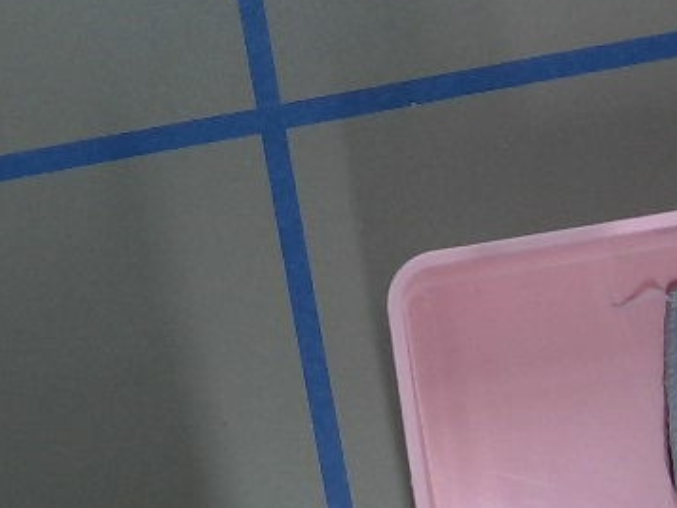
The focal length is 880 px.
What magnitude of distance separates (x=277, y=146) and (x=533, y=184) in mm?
103

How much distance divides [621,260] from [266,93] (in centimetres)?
15.6

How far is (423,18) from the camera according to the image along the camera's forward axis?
355 millimetres

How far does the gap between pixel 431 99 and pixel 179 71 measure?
10.1 cm

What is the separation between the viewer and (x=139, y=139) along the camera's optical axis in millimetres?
355

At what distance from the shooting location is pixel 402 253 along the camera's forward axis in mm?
352

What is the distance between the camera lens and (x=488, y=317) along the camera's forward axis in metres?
0.349

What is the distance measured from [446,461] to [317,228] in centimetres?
10.7

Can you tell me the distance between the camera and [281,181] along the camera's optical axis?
0.354 metres

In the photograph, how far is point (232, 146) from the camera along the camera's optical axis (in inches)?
13.95

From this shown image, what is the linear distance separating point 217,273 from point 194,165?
0.044 metres

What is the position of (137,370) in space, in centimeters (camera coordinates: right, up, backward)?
(-8.1, -4.7, -35.1)

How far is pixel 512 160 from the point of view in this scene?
35.3 centimetres

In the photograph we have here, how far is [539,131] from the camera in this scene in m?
0.353

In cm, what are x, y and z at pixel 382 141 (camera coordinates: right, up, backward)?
(1.7, 4.5, -35.4)

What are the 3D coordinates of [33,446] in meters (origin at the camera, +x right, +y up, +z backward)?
(-0.124, -0.078, -0.350)

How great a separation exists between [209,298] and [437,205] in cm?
9.9

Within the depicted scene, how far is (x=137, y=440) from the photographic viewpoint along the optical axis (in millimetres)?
350
